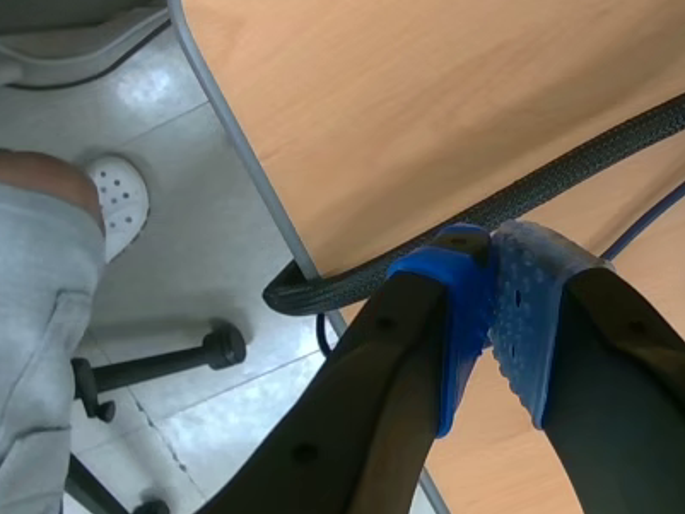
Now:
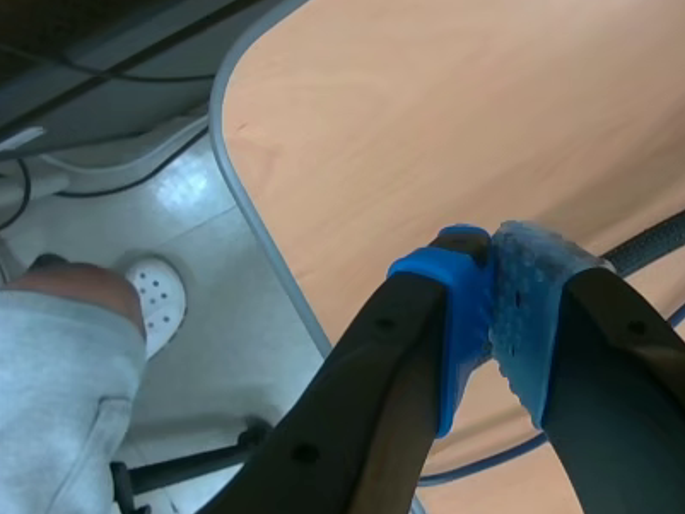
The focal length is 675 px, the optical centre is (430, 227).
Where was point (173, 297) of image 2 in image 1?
[135, 198]
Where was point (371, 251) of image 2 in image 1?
[340, 134]
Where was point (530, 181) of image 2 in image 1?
[510, 65]
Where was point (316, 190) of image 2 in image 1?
[283, 65]
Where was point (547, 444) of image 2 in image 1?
hidden
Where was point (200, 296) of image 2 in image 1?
[164, 198]
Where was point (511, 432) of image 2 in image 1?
hidden
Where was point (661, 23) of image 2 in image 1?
out of view
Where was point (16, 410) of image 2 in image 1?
out of view
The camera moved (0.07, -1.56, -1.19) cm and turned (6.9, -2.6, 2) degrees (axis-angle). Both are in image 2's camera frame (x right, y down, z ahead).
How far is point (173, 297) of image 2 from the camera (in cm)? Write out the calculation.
Same point in image 1: (135, 198)
Lens distortion: small
With the camera's turn undone = (135, 198) rotated by (-6.9, 2.6, -2) degrees = (171, 289)
Parallax in y = 289 - 297 = -8 px, too small to triangulate
Depth by eye ≈ 96.8 cm
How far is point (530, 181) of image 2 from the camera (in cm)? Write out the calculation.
Same point in image 1: (510, 65)
Lens distortion: small
With the camera's turn undone = (510, 65) rotated by (-6.9, 2.6, -2) degrees = (535, 145)
Parallax in y = 145 - 181 = -36 px
Pixels from centre = 145 - 227 = -82 px
Depth = (focal length * move down - pixels from centre * move ahead) / parallax = (675 * (-1.56) - (-82) * (-1.19)) / (-36) = (-1053 - 97.58) / (-36) = -1150.58 / (-36) = 32.0 cm
